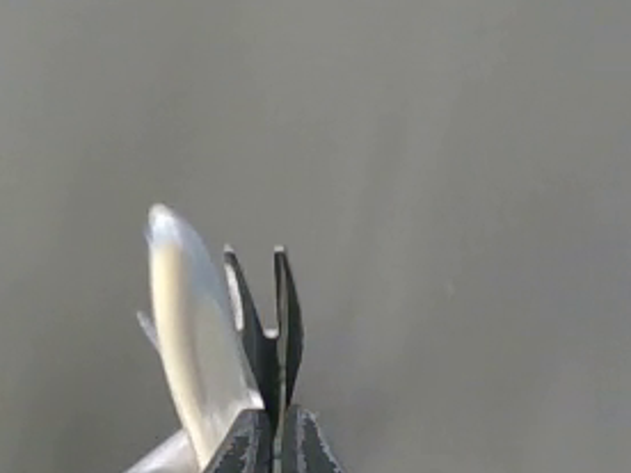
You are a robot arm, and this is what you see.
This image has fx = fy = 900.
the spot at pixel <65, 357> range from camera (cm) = 35.7
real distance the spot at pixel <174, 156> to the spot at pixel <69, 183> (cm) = 4.5
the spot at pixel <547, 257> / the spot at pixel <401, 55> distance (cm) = 10.2
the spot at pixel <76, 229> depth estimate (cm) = 36.8
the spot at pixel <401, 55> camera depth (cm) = 37.5
